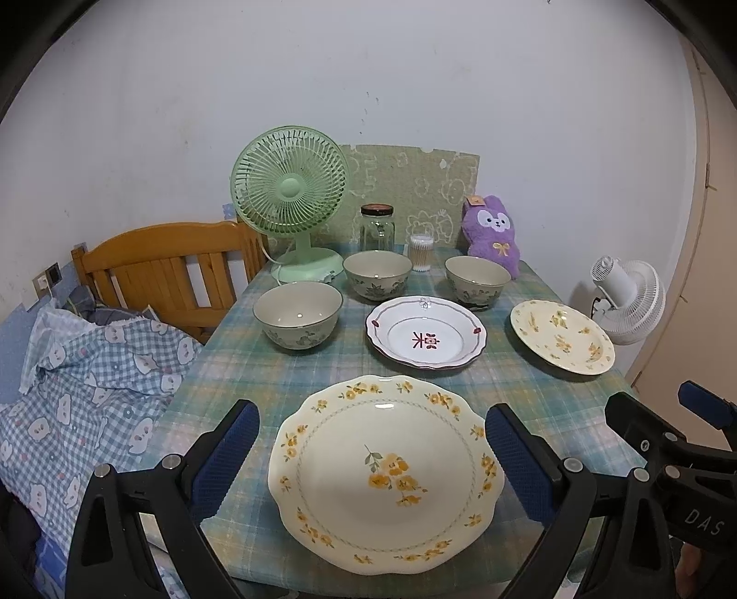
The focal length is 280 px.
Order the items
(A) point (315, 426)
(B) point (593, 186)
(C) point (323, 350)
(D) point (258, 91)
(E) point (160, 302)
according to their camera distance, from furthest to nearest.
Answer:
(E) point (160, 302) → (B) point (593, 186) → (D) point (258, 91) → (C) point (323, 350) → (A) point (315, 426)

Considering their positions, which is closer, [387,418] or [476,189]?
[387,418]

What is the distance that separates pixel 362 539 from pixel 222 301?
81.6 centimetres

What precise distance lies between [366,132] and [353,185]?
0.14 meters

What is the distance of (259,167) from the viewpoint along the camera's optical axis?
408 mm

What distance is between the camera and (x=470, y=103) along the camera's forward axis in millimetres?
514

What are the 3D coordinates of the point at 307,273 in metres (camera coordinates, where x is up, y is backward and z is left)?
(0.102, -0.586, 0.136)

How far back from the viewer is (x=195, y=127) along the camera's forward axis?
52.4 centimetres

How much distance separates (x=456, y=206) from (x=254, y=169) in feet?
1.65

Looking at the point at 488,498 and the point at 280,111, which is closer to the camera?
the point at 488,498

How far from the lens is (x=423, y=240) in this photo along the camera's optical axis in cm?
60.3

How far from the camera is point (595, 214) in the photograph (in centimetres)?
64.1

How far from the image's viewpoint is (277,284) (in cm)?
57.7

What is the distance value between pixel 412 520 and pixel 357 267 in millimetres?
431

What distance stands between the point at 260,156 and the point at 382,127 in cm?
33.1

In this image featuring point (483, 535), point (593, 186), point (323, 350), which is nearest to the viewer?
point (483, 535)

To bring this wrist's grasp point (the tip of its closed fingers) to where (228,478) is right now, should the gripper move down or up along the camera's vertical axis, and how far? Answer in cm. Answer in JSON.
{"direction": "down", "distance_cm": 1.8}

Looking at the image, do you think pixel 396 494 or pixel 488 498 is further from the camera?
pixel 396 494

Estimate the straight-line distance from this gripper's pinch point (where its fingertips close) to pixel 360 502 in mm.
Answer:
156

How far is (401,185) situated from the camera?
652 millimetres

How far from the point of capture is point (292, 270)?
1.943 feet

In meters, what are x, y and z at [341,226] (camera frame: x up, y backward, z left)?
(0.249, -0.714, 0.079)

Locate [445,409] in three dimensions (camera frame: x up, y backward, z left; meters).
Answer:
(-0.095, -0.288, -0.080)

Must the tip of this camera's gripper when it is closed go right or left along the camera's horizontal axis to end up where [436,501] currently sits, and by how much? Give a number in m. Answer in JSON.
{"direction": "right", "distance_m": 0.060}

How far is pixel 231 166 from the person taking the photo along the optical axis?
60.4 centimetres

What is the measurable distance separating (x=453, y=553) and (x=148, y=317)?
1081 millimetres

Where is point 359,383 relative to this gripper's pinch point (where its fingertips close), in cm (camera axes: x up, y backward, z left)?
(-3.4, -17.9, 1.3)
